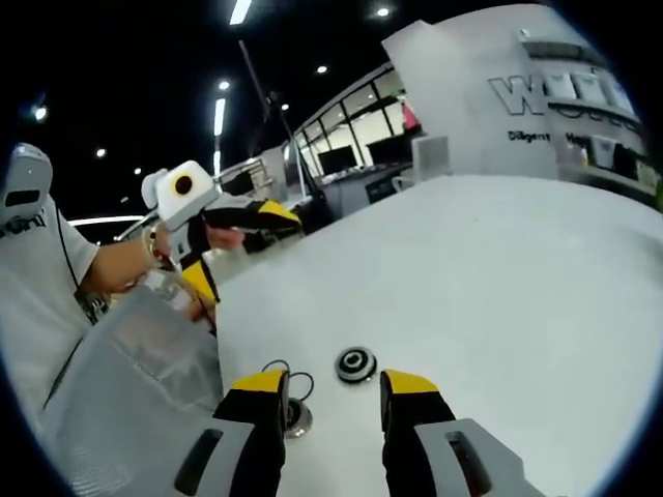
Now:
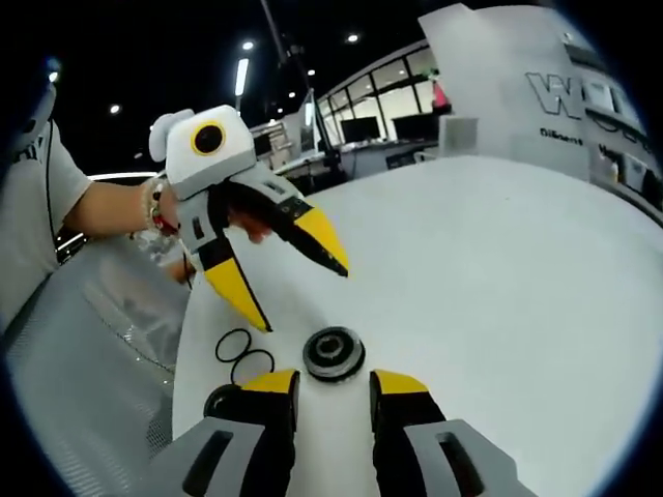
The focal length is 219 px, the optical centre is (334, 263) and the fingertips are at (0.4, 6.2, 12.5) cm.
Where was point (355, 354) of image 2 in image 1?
[371, 362]
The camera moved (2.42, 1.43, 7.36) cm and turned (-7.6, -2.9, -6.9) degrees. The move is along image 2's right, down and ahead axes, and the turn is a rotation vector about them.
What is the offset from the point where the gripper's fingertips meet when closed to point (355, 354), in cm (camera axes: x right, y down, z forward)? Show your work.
Same point in image 1: (371, 362)
Lens distortion: too large to triangulate
Estimated depth ~ 13.3 cm
Right of the camera ~ 1.4 cm
Down from the camera ~ 6.0 cm
From the fingertips = (right, down, depth) - fingertips = (1.4, 6.0, 13.3) - (0.4, 6.2, 12.5) = (1.0, -0.2, 0.8) cm
Between the fingers? maybe
